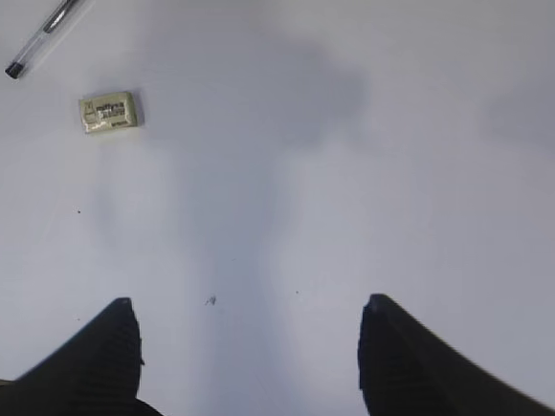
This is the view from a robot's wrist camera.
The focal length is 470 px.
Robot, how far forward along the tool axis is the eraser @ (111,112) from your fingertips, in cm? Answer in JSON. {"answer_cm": 19.7}
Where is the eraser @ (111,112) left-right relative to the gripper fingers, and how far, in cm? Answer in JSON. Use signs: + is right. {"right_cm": -8.1}
